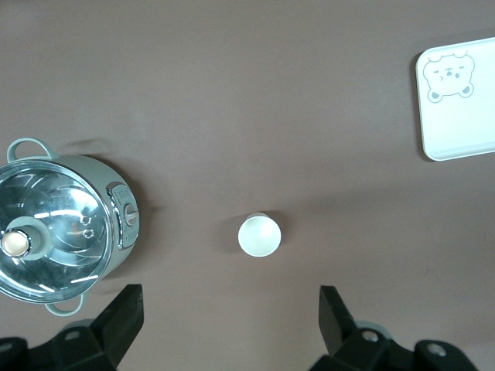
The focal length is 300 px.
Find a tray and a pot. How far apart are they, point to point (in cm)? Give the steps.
Tray: at (456, 73), depth: about 59.1 cm
Pot: at (69, 214), depth: about 53.7 cm
Offset across the image: about 78.6 cm
Depth offset = 59.1 - 53.7 = 5.4 cm
Straight-line distance = sqrt(offset across the image^2 + depth offset^2) = sqrt(78.6^2 + 5.4^2) = 78.8 cm
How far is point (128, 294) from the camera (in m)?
0.14
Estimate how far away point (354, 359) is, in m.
0.10
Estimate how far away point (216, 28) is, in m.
0.58
